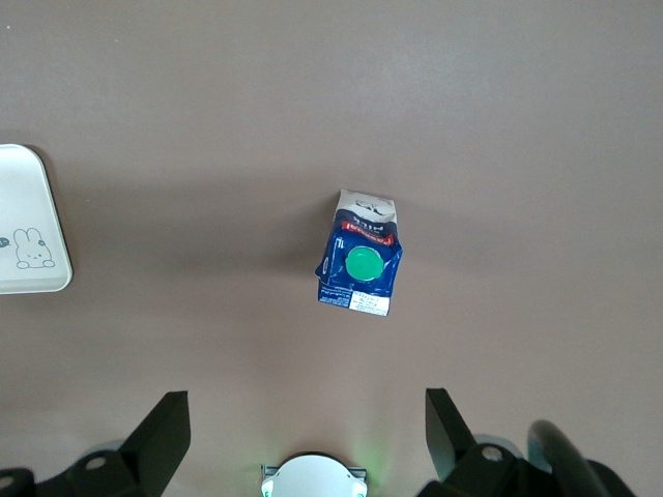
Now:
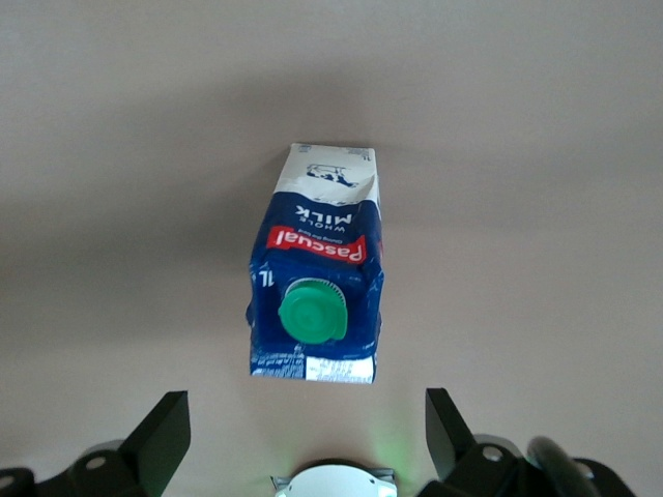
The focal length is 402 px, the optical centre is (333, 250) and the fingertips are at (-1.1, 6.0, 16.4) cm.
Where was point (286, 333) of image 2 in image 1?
[347, 273]
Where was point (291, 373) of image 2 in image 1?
[341, 303]
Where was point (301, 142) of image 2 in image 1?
[348, 189]
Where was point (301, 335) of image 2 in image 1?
[355, 275]
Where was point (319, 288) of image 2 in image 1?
[368, 251]
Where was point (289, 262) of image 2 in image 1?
[353, 237]
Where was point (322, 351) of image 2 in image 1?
[363, 288]
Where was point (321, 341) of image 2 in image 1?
[365, 280]
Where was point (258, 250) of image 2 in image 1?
[336, 229]
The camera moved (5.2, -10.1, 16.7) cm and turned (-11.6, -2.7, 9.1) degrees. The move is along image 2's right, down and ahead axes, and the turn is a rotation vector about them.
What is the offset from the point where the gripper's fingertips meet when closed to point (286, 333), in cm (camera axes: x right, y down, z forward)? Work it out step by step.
In image 1: (347, 273)
Lens distortion: small
Without the rotation = (347, 273) rotated by (11.6, 2.7, -9.1) degrees = (363, 187)
Disparity in y = 187 - 333 = -146 px
Pixels from centre = 187 - 250 = -63 px
Depth = (focal length · move down - pixels from centre · move ahead) / disparity = (402 · (-10.1) - (-63) · 16.7) / (-146) = (-4060.2 - (-1052.1)) / (-146) = -3008.1 / (-146) = 20.6 cm
Right of the camera = (x - centre x) · depth / focal length = (286 - 333) · 20.6 / 402 = -2.4 cm
Down from the camera = (y - centre y) · depth / focal length = (333 - 250) · 20.6 / 402 = 4.3 cm
Offset = (right, down, depth) - fingertips = (-2.4, 4.3, 20.6) - (-1.1, 6.0, 16.4) = (-1.3, -1.7, 4.2) cm
Would closing now pinch that exact spot? no
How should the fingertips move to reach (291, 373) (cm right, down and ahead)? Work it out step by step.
In image 1: (341, 303)
Lens distortion: small
Without the rotation = (341, 303) rotated by (11.6, 2.7, -9.1) degrees = (362, 218)
Disparity in y = 218 - 373 = -155 px
Pixels from centre = 218 - 250 = -32 px
Depth = (focal length · move down - pixels from centre · move ahead) / disparity = (402 · (-10.1) - (-32) · 16.7) / (-155) = (-4060.2 - (-534.4)) / (-155) = -3525.8 / (-155) = 22.7 cm
Right of the camera = (x - centre x) · depth / focal length = (291 - 333) · 22.7 / 402 = -2.4 cm
Down from the camera = (y - centre y) · depth / focal length = (373 - 250) · 22.7 / 402 = 6.9 cm
Offset = (right, down, depth) - fingertips = (-2.4, 6.9, 22.7) - (-1.1, 6.0, 16.4) = (-1.3, 0.9, 6.3) cm
Would closing now pinch that exact spot? no
